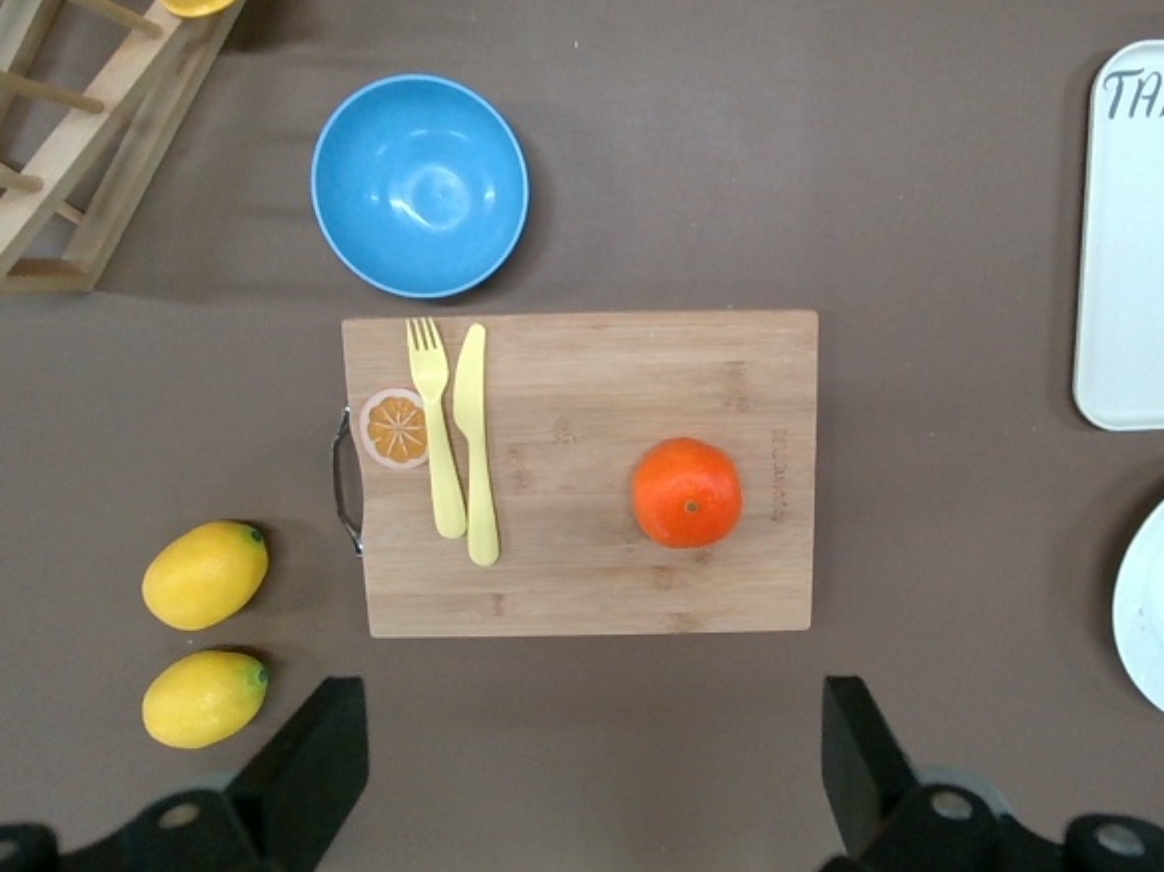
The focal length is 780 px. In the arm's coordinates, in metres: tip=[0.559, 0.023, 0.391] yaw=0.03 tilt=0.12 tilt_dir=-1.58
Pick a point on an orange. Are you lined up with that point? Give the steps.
Orange: at (685, 487)
Going straight down, the gripper lands at: (632, 375)
Offset right in the image ≈ 0.033 m
Offset up in the image ≈ -0.064 m
Image right, in the arm's axes = (cos(yaw), sin(yaw)) = (cos(0.03), sin(0.03)) = (1.000, 0.030)
Image up, in the arm's axes = (-sin(yaw), cos(yaw)) = (-0.030, 1.000)
Move = offset right × image right + offset up × image up = 0.033 × (1.000, 0.030) + (-0.064) × (-0.030, 1.000) = (0.035, -0.063) m
Goal = tip + move = (0.559, 0.023) + (0.035, -0.063) = (0.594, -0.040) m
Length of the move = √(0.035² + (-0.063)²) = 0.072 m
Lined up (within 0.02 m)? 0.072 ≥ 0.02, so no
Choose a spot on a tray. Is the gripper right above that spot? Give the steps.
Tray: at (587, 388)
Going straight down, the gripper lands at: (632, 375)
Offset right in the image ≈ -0.031 m
Offset up in the image ≈ -0.009 m
Image right, in the arm's axes = (cos(yaw), sin(yaw)) = (cos(0.03), sin(0.03)) = (1.000, 0.030)
Image up, in the arm's axes = (-sin(yaw), cos(yaw)) = (-0.030, 1.000)
Move = offset right × image right + offset up × image up = -0.031 × (1.000, 0.030) + (-0.009) × (-0.030, 1.000) = (-0.031, -0.010) m
Goal = tip + move = (0.559, 0.023) + (-0.031, -0.010) = (0.528, 0.013) m
Length of the move = √((-0.031)² + (-0.010)²) = 0.033 m
Lined up (within 0.02 m)? 0.033 ≥ 0.02, so no
